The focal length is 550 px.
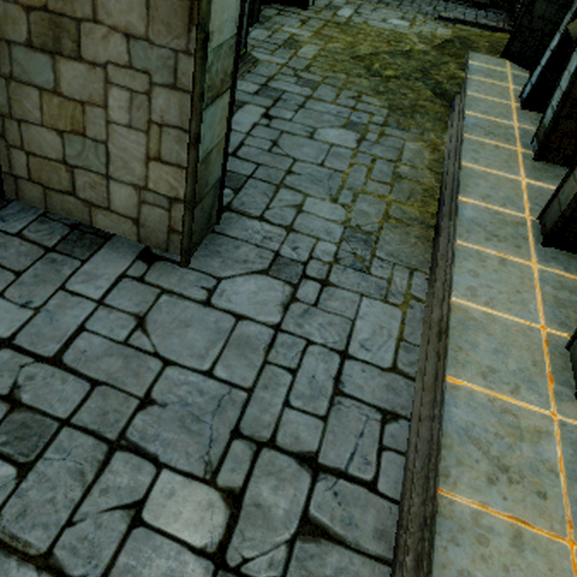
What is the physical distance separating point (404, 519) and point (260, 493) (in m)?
1.10

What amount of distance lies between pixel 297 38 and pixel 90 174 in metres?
9.04

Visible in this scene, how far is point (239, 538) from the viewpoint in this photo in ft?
14.0

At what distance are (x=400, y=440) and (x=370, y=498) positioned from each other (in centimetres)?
64

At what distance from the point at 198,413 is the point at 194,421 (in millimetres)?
85

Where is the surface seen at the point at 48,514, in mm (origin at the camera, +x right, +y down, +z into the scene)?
(-1700, 1540, 4124)

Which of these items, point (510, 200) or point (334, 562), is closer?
point (334, 562)

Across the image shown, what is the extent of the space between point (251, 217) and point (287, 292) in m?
1.42

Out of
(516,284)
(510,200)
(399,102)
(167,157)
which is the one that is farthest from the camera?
(399,102)

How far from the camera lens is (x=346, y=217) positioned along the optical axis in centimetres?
746

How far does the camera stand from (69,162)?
5912mm

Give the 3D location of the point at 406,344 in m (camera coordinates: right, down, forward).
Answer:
(1.19, 0.51, 5.92)

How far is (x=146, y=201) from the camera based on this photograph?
594cm

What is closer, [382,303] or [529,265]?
[382,303]

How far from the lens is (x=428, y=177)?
8.65 m

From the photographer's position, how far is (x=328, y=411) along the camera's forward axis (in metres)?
5.18

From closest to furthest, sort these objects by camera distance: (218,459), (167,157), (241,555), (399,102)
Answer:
(241,555) < (218,459) < (167,157) < (399,102)

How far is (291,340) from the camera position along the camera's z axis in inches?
224

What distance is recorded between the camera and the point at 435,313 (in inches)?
246

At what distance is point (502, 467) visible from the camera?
15.5 feet

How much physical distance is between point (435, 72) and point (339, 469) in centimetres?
1032

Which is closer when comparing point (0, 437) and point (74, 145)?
point (0, 437)

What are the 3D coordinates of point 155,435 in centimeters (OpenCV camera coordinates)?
(-109, 114, 469)
